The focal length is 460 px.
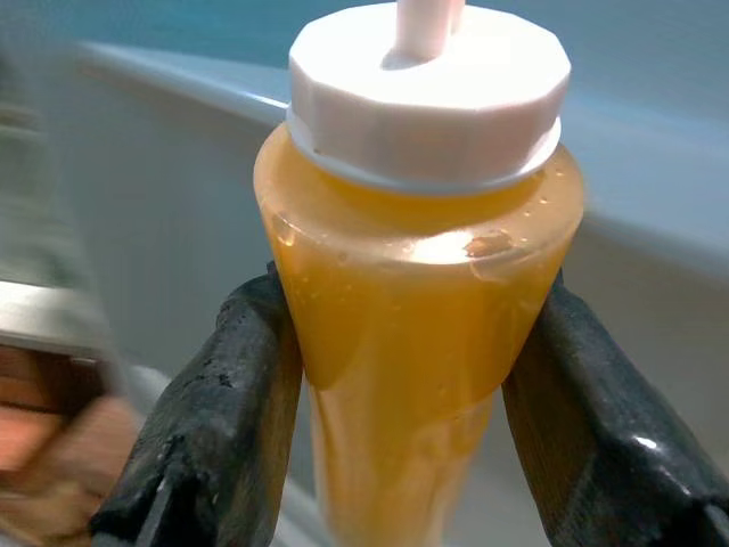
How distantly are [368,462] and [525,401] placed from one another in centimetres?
3.3

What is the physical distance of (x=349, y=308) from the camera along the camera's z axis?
6.2cm

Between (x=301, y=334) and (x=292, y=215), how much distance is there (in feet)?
0.072

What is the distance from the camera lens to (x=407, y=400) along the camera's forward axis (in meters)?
0.074

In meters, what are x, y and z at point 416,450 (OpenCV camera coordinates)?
(0.011, 0.034, 0.084)

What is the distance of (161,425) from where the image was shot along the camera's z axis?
0.187 feet

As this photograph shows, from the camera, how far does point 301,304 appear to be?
6.8 centimetres

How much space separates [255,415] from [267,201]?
2.9cm

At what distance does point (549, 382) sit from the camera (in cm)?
6.7

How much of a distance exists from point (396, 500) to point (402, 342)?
0.052 metres

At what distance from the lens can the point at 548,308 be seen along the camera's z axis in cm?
7.0

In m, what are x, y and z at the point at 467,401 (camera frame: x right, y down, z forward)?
(0.018, 0.023, 0.076)

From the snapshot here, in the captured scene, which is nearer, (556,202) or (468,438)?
(556,202)

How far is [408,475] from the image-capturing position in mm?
91

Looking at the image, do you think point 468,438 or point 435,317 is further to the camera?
point 468,438

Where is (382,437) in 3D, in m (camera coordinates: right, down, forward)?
(0.004, 0.031, 0.082)

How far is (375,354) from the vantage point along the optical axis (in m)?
0.067

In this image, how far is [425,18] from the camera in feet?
0.184

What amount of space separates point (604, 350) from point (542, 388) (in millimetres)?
11
